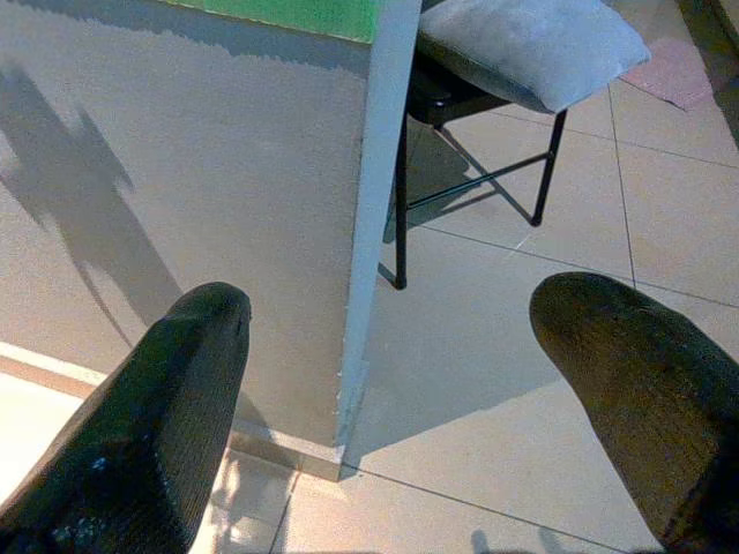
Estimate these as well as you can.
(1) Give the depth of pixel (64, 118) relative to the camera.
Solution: 294 mm
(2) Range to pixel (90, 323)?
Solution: 524 mm
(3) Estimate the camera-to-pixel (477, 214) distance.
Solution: 1096 mm
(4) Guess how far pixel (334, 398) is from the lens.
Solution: 510 mm
